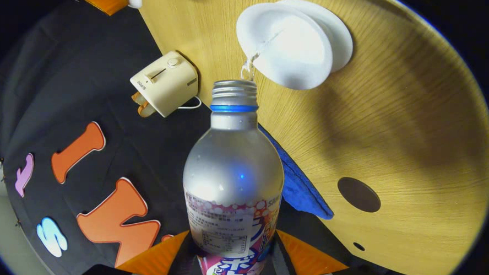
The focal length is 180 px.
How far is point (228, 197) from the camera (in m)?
0.083
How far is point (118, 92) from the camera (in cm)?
49.3
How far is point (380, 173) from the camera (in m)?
0.159
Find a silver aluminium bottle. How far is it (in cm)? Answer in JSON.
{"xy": [233, 172], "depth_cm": 8.3}
